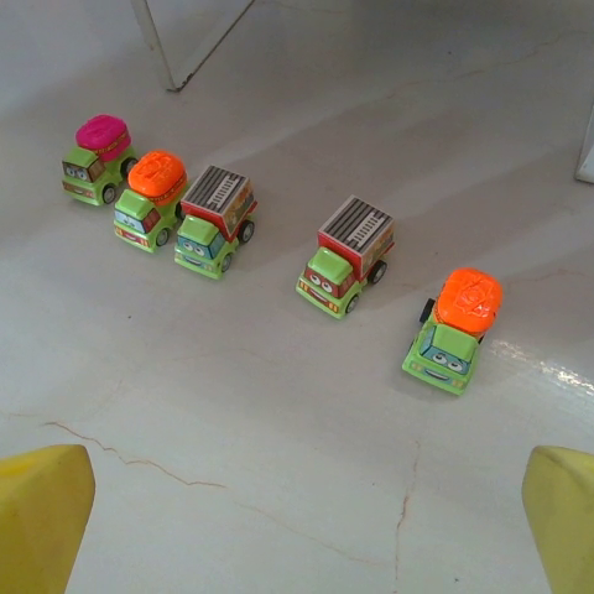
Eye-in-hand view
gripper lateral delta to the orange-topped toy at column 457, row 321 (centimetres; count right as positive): 6.4
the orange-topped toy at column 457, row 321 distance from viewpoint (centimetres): 20.8
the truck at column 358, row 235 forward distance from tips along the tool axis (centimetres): 14.9
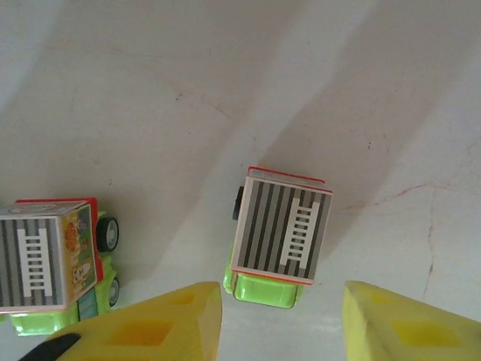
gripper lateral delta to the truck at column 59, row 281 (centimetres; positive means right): -6.5
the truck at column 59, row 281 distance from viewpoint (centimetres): 9.9
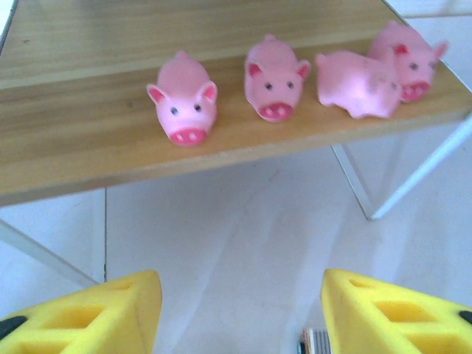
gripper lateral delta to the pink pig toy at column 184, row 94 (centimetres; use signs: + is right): -2.7
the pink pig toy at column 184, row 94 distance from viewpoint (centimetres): 13.8
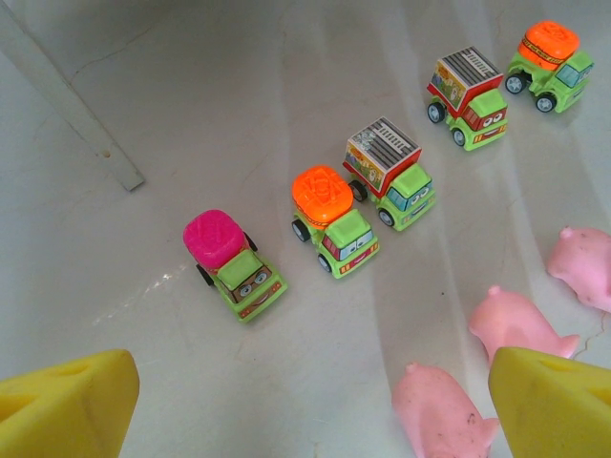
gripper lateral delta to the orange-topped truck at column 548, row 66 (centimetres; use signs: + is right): 14.5
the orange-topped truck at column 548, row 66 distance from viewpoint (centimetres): 22.7
